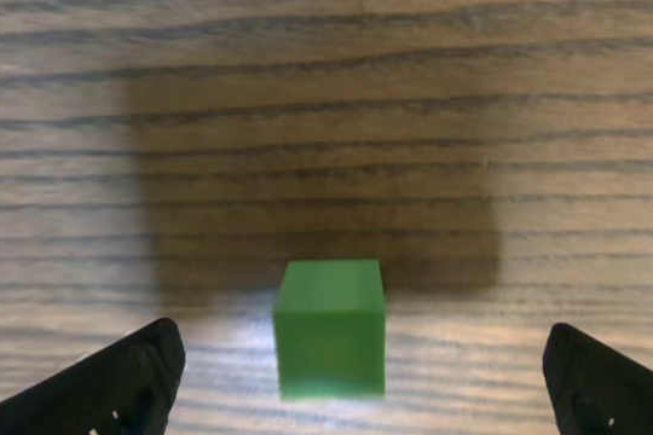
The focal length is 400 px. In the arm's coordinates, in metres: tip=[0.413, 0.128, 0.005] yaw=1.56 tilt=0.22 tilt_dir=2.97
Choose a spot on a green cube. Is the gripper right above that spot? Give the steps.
Green cube: at (328, 326)
Where the gripper would land: (362, 343)
Error right in the picture ≈ -0.008 m
Error up in the picture ≈ 0.007 m
Picture right, in the arm's axes = (cos(yaw), sin(yaw)) = (cos(1.56), sin(1.56)) = (0.011, 1.000)
Picture up, in the arm's axes = (-sin(yaw), cos(yaw)) = (-1.000, 0.011)
Move = error right × picture right + error up × picture up = -0.008 × (0.011, 1.000) + 0.007 × (-1.000, 0.011) = (-0.007, -0.008) m
New position = tip + move = (0.413, 0.128) + (-0.007, -0.008) = (0.406, 0.120) m
Length of the move = √((-0.007)² + (-0.008)²) = 0.011 m
Lined up (within 0.02 m)? 0.011 < 0.02, so yes
